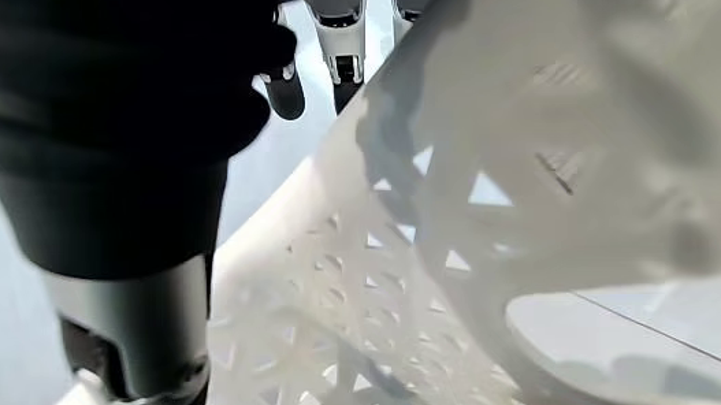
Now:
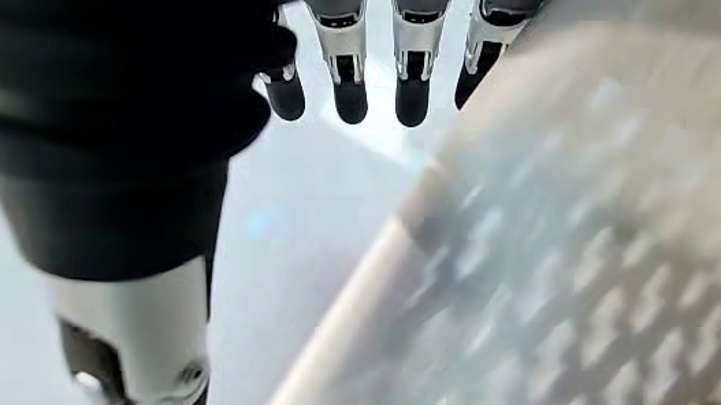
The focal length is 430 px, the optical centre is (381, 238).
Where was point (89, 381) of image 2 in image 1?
on the gripper
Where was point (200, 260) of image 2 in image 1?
on the gripper
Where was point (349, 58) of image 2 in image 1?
on the gripper
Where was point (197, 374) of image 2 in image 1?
on the gripper
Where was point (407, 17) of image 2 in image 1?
on the gripper
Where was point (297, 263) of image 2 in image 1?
hidden
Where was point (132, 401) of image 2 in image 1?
on the gripper
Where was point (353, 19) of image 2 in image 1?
on the gripper
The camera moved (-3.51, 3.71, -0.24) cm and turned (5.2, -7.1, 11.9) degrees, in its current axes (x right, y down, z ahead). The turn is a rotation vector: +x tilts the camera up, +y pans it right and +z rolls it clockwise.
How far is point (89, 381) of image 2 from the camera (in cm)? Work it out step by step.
Same point in image 1: it moves with the camera, so can't triangulate
Depth: about 7.1 cm
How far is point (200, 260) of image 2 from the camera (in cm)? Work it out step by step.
Same point in image 1: it moves with the camera, so can't triangulate
Depth: about 6.6 cm
